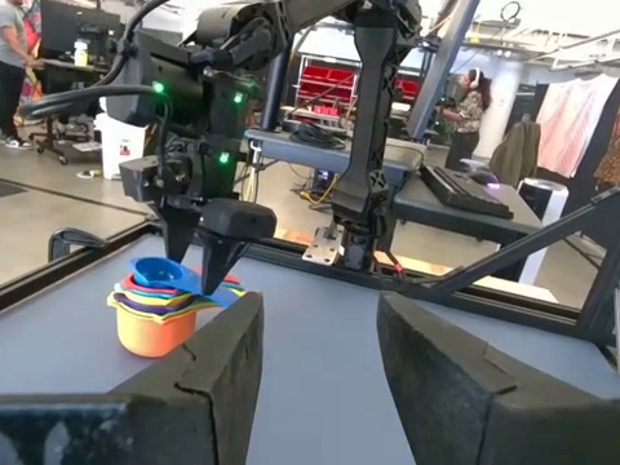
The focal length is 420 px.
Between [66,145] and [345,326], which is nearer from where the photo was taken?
[345,326]

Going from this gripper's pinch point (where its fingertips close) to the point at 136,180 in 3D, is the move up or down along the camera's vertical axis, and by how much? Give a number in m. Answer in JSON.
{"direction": "up", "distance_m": 0.067}

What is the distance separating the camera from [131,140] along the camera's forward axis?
3803 mm

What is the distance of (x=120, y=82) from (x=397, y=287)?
0.485m

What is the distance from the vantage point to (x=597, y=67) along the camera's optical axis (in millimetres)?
4174

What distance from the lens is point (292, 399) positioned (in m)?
0.402

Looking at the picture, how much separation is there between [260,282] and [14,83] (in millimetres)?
5013

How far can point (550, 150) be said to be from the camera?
14.092ft

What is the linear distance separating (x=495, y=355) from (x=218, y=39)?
37.8 centimetres

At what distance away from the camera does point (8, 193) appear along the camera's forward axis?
3.223 m

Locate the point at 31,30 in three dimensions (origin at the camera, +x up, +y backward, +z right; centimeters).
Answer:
(200.2, -395.9, -275.4)

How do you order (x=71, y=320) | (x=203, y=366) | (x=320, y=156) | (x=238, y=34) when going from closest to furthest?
(x=203, y=366), (x=238, y=34), (x=71, y=320), (x=320, y=156)

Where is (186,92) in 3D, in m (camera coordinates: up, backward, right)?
(0.125, -0.368, -0.110)

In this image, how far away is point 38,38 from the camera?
3861mm

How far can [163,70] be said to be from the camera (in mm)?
348

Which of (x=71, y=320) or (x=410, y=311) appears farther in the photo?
(x=71, y=320)

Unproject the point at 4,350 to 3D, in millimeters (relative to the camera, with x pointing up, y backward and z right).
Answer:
(-118, -393, -304)

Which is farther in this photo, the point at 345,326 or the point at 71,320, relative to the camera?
the point at 345,326

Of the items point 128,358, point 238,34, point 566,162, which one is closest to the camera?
point 238,34

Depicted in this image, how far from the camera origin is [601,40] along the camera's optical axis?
4119 millimetres

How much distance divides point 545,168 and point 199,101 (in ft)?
15.470

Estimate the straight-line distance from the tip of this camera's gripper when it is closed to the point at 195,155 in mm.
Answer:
314

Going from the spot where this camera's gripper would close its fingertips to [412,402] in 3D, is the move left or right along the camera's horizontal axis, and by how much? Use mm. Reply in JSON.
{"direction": "right", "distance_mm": 17}

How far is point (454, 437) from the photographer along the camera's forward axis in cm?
6.9

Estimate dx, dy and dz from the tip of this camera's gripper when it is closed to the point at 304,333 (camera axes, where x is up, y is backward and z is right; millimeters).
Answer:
(-105, -405, -11)

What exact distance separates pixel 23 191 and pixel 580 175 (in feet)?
16.183

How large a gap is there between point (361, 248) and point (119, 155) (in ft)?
12.313
